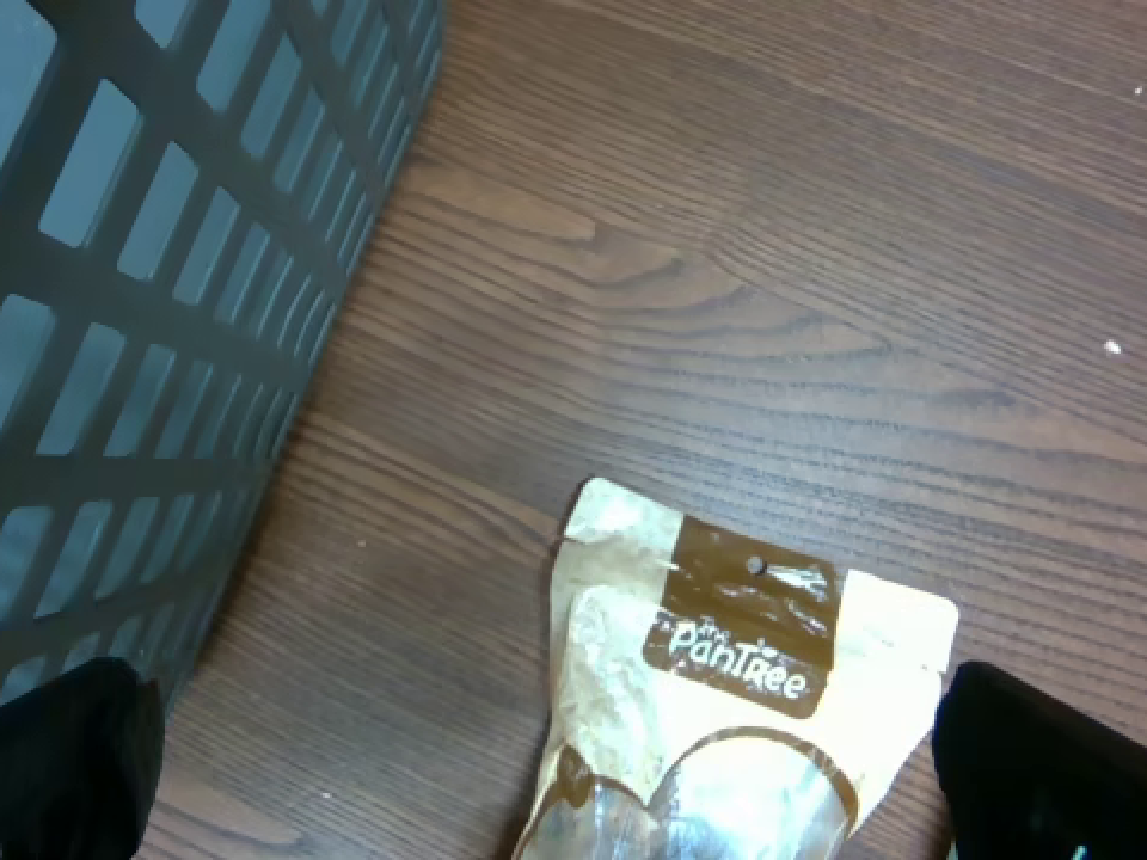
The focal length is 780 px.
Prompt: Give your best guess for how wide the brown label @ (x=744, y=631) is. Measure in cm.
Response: roughly 6.9 centimetres

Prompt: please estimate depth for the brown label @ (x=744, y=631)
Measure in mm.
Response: roughly 302 millimetres

